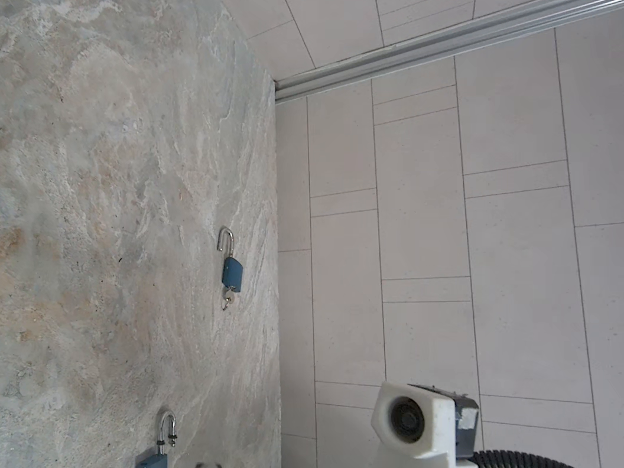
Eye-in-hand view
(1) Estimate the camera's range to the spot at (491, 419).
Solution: 707 mm
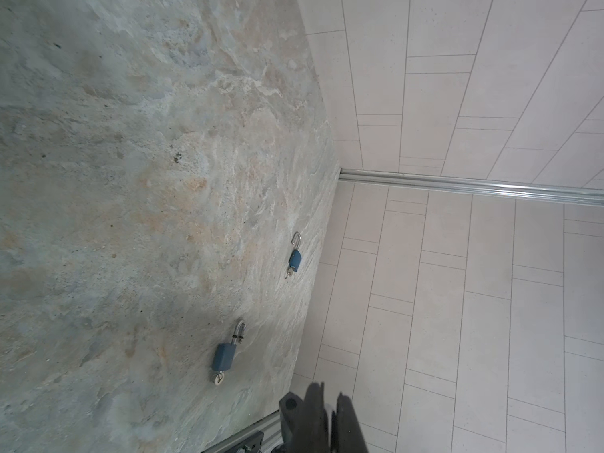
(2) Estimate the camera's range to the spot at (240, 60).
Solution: 377 mm
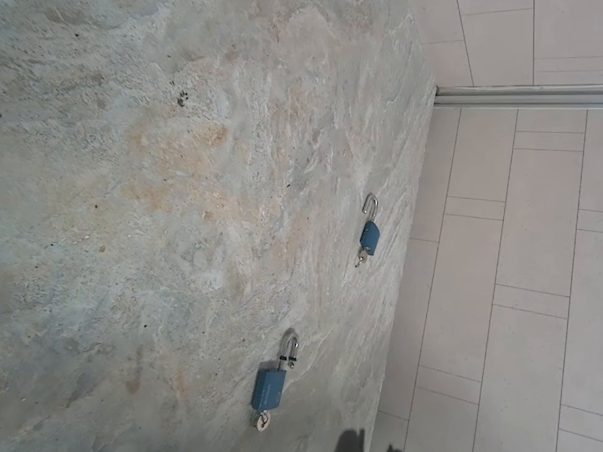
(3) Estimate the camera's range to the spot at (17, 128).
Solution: 229 mm
